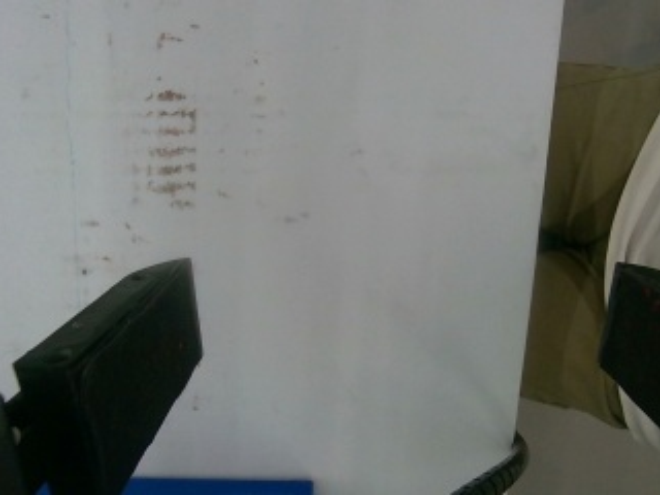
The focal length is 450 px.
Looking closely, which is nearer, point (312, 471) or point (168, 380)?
point (168, 380)

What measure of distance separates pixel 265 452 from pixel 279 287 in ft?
0.39

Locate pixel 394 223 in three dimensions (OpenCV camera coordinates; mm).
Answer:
(43, -16, 294)

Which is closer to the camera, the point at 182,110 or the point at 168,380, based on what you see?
the point at 168,380

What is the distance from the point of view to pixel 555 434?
0.97 meters

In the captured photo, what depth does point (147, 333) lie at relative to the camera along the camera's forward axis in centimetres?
7.8

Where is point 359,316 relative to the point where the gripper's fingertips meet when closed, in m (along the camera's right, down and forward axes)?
(0.005, 0.040, 0.192)

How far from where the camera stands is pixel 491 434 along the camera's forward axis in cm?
30.8

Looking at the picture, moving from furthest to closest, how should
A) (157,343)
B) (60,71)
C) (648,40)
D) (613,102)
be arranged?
(648,40) > (613,102) > (60,71) > (157,343)

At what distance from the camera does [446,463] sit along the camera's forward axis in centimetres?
31.3

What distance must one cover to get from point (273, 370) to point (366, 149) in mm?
161

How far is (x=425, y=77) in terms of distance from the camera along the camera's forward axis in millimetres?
281

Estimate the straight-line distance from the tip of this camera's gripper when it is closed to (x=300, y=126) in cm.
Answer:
19.7

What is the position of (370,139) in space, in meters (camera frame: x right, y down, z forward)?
(0.026, -0.070, 0.287)

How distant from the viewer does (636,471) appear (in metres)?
0.98

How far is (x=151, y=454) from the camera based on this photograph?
31.6 centimetres

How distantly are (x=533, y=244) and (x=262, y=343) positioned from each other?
7.63 inches

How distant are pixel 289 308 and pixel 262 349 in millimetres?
34

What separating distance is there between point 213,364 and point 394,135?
0.20m

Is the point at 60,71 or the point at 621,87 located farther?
the point at 621,87

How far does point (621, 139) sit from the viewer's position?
36.9 centimetres

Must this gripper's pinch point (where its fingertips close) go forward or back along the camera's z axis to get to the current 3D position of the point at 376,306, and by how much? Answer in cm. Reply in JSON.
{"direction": "forward", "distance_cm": 19.1}

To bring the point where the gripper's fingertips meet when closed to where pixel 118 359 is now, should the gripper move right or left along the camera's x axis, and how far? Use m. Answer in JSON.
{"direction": "left", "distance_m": 0.048}

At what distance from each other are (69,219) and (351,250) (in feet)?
0.60

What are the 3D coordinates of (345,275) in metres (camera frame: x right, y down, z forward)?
(0.011, 0.019, 0.300)

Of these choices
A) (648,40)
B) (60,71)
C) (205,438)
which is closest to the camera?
(60,71)

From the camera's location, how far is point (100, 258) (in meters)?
0.30
